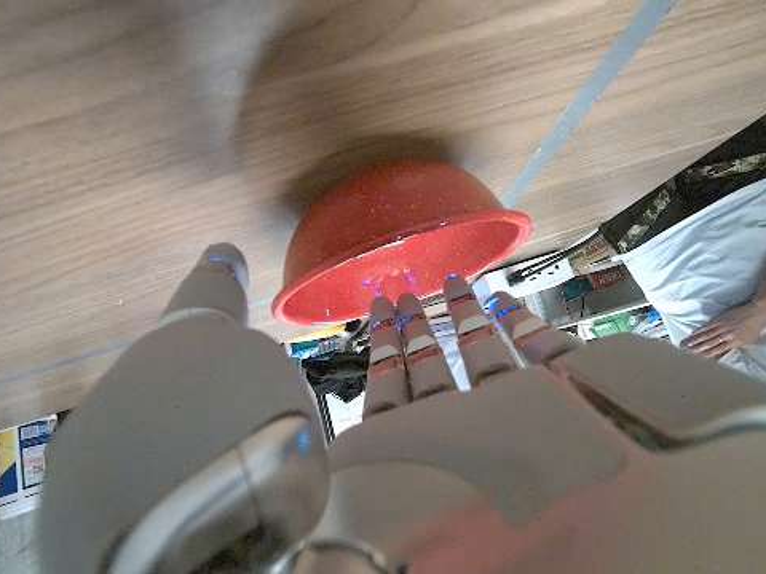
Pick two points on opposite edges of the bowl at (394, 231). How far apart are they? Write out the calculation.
Physical size ≈ 10.6 cm
Edges: (285, 268), (496, 200)
Size in pixels = √((496 - 285)² + (268 - 200)²) = 222 px
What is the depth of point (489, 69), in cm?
15.2
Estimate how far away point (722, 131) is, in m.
0.303
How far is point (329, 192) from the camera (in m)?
0.186
